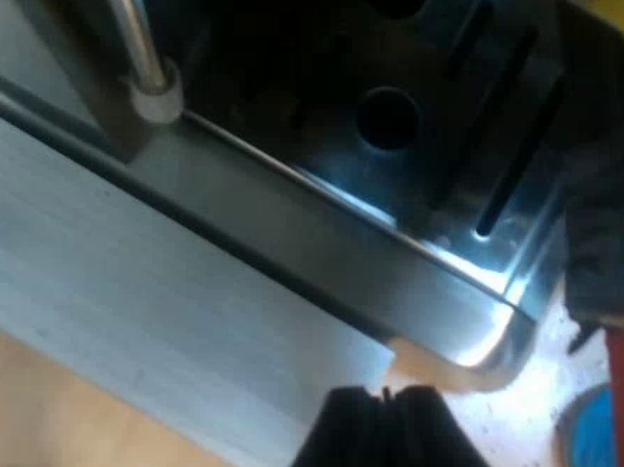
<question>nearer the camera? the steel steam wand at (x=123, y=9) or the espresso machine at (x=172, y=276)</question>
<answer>steel steam wand</answer>
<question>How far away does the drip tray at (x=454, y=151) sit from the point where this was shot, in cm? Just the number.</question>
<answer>24.9</answer>
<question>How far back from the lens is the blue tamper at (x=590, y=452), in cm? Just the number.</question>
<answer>27.6</answer>
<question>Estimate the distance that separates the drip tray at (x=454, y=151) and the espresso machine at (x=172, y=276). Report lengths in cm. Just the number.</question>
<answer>8.9</answer>
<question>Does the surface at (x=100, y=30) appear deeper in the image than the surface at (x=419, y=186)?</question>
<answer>No</answer>
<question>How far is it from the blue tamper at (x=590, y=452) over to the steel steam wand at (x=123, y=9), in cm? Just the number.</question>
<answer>20.2</answer>
